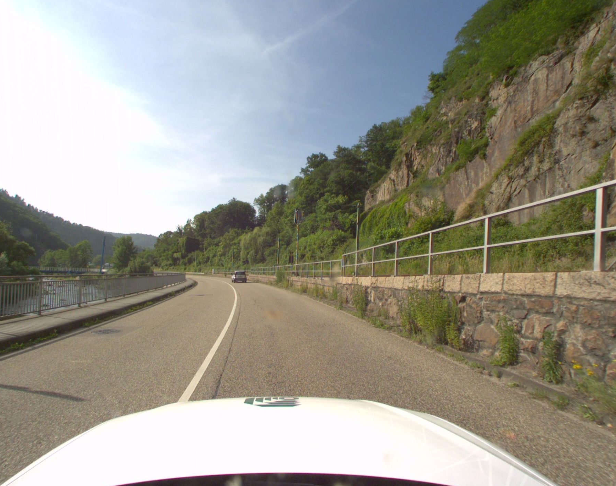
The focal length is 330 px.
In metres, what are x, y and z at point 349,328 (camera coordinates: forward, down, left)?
(8.92, 2.25, -1.06)

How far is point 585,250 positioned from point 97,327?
18138mm

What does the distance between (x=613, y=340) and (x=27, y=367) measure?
26.7ft

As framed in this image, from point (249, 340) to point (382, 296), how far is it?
494 centimetres

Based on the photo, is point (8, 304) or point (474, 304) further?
point (8, 304)

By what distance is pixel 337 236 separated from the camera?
52.4 metres

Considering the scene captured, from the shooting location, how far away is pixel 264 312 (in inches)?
482

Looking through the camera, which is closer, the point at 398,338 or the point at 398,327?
the point at 398,338

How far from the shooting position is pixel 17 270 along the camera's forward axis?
67.7m

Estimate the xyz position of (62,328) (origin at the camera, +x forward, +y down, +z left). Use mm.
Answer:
(7931, 2225, 6484)

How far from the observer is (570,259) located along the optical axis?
1509 cm

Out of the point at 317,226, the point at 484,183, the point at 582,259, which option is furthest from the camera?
the point at 317,226

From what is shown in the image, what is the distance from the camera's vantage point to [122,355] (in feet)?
19.1

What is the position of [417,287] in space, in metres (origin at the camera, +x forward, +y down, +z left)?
(8.49, 1.09, -2.61)

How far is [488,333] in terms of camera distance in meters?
5.83

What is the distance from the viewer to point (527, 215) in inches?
809

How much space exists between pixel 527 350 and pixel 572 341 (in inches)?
27.0

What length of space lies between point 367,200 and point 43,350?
62929 millimetres

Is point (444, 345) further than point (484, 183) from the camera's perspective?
No

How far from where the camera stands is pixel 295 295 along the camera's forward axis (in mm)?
20167

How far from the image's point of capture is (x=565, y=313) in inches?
179

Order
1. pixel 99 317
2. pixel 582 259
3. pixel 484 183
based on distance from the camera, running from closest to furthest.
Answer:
pixel 99 317, pixel 582 259, pixel 484 183

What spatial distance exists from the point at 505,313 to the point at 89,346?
7.92 m
